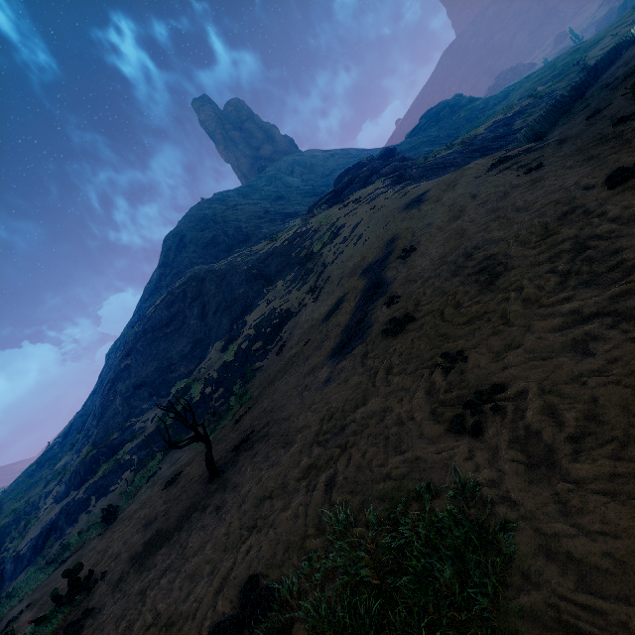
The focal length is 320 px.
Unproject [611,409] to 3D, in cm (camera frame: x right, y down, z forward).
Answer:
(165, 52, 178)

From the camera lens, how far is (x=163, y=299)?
28.2 m

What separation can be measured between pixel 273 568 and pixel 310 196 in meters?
55.3

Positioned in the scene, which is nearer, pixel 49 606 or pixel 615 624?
pixel 615 624

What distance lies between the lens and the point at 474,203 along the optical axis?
334 inches

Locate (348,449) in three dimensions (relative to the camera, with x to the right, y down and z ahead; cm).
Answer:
(34, 146, 349)

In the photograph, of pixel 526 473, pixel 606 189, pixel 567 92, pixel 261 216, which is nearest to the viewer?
pixel 526 473

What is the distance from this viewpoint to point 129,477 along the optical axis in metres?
16.1

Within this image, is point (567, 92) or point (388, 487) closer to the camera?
point (388, 487)

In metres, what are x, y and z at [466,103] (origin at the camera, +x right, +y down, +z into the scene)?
(27.23, -39.00, 57.91)

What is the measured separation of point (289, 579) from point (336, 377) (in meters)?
4.01

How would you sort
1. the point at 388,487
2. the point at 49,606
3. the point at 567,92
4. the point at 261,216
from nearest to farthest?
the point at 388,487, the point at 49,606, the point at 567,92, the point at 261,216

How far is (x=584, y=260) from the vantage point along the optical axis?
3.30 meters

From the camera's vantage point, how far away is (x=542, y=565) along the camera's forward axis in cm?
142

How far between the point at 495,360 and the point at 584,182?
14.1 feet

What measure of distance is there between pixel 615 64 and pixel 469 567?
34259 millimetres

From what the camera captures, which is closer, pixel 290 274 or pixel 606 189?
pixel 606 189

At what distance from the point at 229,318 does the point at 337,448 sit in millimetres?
19754

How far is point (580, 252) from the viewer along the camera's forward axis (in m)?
3.48

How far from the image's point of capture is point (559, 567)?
138 centimetres

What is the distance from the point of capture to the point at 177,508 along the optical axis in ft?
22.2

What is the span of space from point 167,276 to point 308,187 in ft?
107

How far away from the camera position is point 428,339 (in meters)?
4.54
